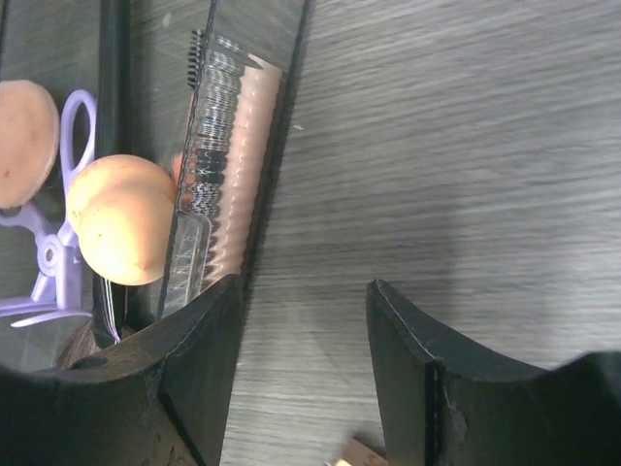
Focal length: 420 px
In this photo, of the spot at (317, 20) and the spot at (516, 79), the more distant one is the spot at (317, 20).
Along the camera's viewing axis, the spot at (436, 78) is 13.6 cm out.
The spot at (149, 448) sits 6.4 cm from the camera.
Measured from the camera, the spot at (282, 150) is 15.9 cm away.
